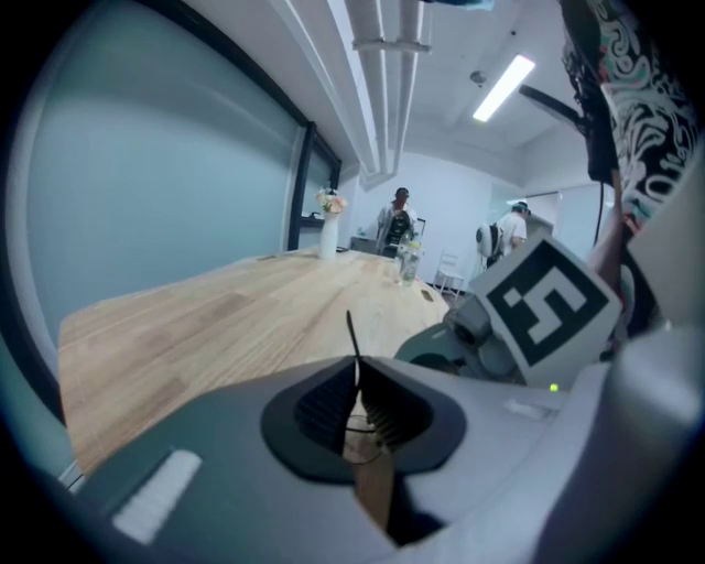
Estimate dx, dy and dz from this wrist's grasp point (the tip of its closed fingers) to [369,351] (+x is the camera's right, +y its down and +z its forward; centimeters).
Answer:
(1.5, 7.1, 15.3)

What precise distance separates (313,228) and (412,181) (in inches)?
94.25

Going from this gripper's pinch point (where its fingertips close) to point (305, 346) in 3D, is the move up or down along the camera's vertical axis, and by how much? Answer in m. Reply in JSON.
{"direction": "down", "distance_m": 0.055}

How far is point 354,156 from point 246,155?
5.082 ft

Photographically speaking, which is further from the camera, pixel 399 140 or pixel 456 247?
pixel 456 247

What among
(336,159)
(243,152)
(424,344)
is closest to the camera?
(424,344)

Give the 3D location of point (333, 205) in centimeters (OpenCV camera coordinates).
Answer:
(-11.0, -35.0, 76.5)

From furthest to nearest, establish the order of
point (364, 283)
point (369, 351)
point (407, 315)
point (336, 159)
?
point (336, 159) > point (364, 283) > point (407, 315) > point (369, 351)

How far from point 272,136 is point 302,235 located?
3.374 feet

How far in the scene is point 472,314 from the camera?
96mm

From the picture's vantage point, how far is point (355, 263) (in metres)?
0.90

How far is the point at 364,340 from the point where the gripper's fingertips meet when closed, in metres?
0.19

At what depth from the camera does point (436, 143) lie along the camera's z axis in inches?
108.65

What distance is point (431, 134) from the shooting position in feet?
8.92

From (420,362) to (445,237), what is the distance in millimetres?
3679

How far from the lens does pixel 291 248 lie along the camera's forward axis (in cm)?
146.7

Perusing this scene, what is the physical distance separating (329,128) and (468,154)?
3287 millimetres

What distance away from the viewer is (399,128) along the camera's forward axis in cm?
142.2

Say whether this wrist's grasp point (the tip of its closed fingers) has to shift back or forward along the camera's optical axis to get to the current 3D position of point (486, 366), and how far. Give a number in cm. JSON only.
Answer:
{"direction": "back", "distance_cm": 2.6}

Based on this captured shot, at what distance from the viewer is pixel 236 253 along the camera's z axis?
0.95 meters

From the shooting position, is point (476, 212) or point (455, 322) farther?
point (476, 212)

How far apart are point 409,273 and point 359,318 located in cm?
38.2

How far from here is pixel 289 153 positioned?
1168 mm

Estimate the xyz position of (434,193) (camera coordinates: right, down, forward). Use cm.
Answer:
(161.6, -173.6, 303.2)

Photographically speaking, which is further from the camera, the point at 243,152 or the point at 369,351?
the point at 243,152

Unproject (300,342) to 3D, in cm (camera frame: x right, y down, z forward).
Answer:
(-9.0, 10.4, 25.1)

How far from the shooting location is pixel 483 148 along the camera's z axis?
8.524 ft
